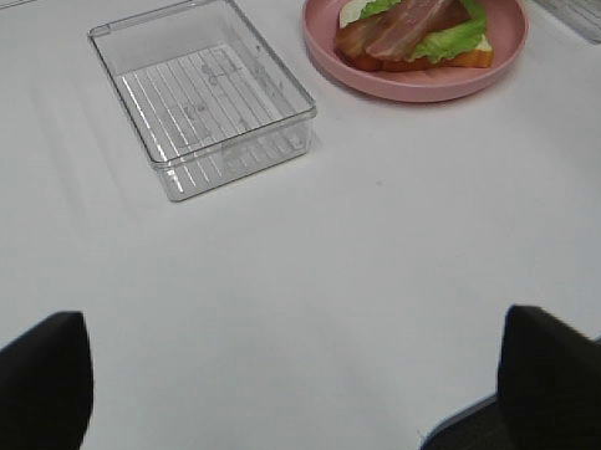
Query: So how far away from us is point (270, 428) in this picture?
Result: Around 363 millimetres
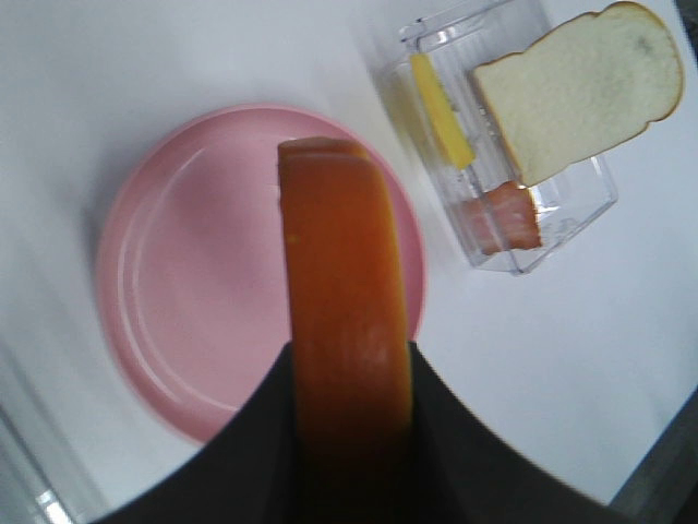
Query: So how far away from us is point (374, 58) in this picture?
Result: Around 409 millimetres
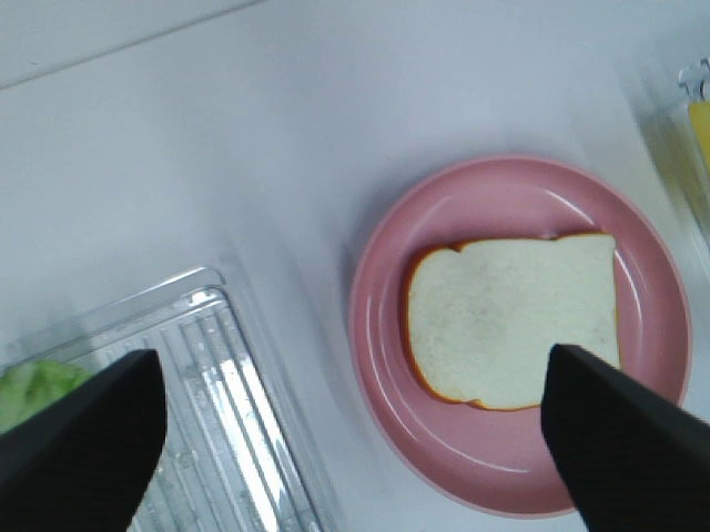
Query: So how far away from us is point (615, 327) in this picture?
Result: Around 320 millimetres
